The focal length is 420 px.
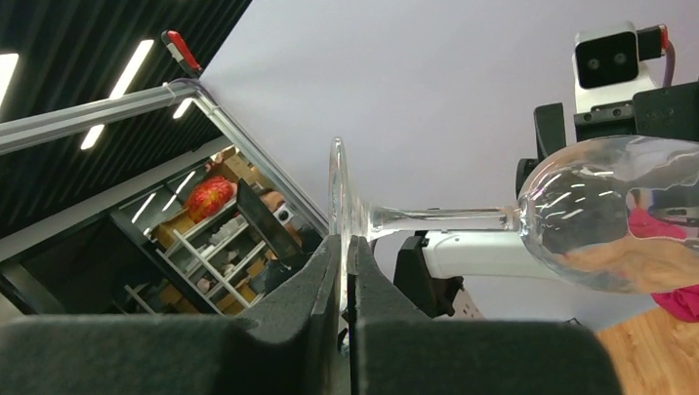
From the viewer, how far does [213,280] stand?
433.1 cm

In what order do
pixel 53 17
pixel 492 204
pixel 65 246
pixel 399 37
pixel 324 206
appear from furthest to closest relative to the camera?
pixel 65 246, pixel 53 17, pixel 324 206, pixel 492 204, pixel 399 37

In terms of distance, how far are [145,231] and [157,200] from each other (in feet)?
1.18

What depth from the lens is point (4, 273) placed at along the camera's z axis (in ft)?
11.49

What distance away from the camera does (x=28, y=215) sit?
356.3cm

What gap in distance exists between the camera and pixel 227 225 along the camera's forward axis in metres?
4.47

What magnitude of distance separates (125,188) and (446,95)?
430.0cm

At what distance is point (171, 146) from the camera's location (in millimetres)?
4647

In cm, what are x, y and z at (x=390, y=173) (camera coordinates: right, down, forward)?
(8.6, -5.1, 87.8)

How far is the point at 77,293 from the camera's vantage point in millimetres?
3949

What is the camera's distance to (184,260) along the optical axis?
430.2 centimetres

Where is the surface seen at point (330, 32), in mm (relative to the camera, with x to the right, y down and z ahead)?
(-36, -316, 798)

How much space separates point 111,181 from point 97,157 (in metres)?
0.57

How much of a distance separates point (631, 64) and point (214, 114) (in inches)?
32.09

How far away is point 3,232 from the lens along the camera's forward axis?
346.6 centimetres

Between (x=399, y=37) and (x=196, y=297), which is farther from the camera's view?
(x=196, y=297)

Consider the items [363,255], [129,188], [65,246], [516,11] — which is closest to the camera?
[363,255]

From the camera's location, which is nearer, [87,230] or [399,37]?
[399,37]

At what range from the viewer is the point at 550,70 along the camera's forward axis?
695 mm

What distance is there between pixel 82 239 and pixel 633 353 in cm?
464.1

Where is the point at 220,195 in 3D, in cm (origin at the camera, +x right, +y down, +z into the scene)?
(-138.7, -2.3, 456.3)

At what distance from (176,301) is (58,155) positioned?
5.834 ft
